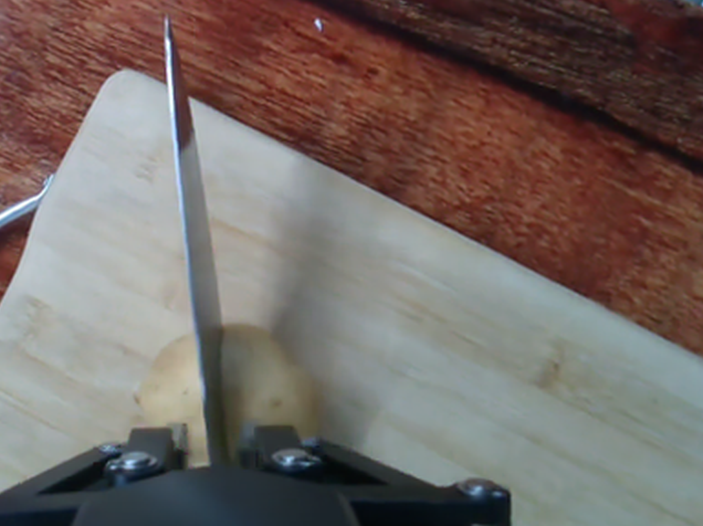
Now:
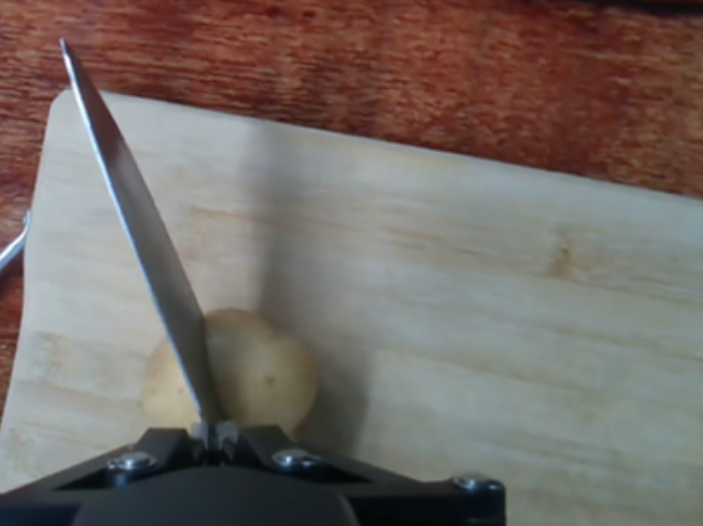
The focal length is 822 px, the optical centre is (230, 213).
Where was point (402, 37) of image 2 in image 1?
[453, 119]
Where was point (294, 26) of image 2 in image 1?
[356, 78]
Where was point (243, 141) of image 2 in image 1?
[282, 170]
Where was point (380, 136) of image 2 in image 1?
[408, 205]
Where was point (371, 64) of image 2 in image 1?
[417, 136]
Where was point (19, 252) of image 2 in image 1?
[29, 212]
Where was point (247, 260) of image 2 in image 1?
[251, 284]
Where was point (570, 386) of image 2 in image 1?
[525, 496]
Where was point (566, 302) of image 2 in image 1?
[543, 413]
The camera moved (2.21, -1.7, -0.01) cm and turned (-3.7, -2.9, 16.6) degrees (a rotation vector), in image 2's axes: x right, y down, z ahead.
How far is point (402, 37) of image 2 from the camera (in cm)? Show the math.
Match in image 1: (453, 119)
Lens distortion: small
Corrected for the turn = (453, 119) rotated by (3.7, 2.9, -16.6) degrees = (456, -4)
Shift in x = 456 - 402 = 54 px
Pixels from centre = 456 - 230 = 226 px
Depth = (focal length * move right - pixels from centre * move ahead) / shift = (822 * 2.21 - 226 * (-0.01)) / 54 = (1816.62 - (-2.26)) / 54 = 1818.88 / 54 = 33.7 cm
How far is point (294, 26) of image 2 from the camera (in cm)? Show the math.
Match in image 1: (356, 78)
Lens distortion: small
Corrected for the turn = (356, 78) rotated by (3.7, 2.9, -16.6) degrees = (348, -15)
Shift in x = 348 - 294 = 54 px
Pixels from centre = 348 - 230 = 118 px
Depth = (focal length * move right - pixels from centre * move ahead) / shift = (822 * 2.21 - 118 * (-0.01)) / 54 = (1816.62 - (-1.18)) / 54 = 1817.8 / 54 = 33.7 cm
